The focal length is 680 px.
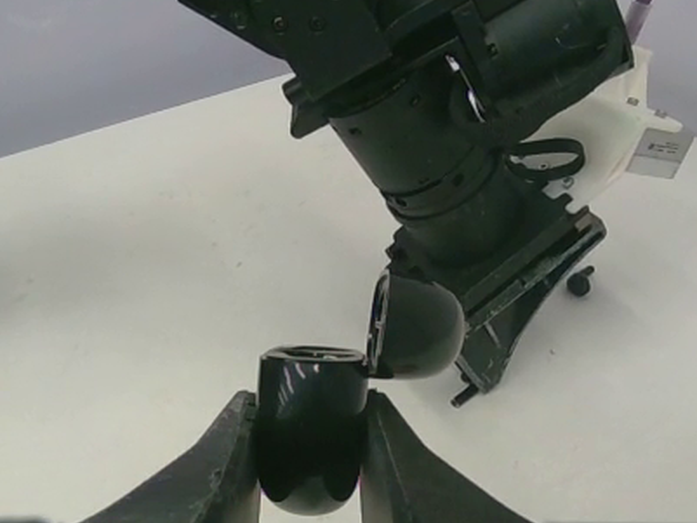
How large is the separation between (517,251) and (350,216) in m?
0.25

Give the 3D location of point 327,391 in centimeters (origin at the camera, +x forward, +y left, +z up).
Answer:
(12.0, 0.4, -2.3)

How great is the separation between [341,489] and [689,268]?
44.7 centimetres

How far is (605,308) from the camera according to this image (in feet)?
1.53

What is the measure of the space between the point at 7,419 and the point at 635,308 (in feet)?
1.37

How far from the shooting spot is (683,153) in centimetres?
35.2

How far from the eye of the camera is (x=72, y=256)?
0.54 m

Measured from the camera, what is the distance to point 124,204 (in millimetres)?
593

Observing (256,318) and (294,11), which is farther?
(256,318)

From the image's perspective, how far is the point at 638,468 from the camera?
0.37 m

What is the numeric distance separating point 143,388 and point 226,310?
0.278ft

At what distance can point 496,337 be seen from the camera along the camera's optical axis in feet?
1.24

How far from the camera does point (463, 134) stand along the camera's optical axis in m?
0.30

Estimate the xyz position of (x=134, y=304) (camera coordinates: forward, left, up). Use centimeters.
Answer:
(48.8, 15.7, -3.2)

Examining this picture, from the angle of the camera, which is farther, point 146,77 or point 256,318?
point 146,77

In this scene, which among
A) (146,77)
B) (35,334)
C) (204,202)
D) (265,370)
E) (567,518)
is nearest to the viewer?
(265,370)

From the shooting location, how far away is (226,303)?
48.6 cm

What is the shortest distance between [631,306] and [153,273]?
347mm

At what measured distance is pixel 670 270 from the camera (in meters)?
0.49

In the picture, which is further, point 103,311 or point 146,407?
point 103,311

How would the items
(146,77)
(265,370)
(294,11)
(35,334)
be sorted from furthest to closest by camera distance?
(146,77) > (35,334) > (294,11) > (265,370)

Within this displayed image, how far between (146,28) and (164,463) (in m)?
0.55

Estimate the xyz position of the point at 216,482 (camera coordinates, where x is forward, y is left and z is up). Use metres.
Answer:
(0.089, 0.018, -0.030)
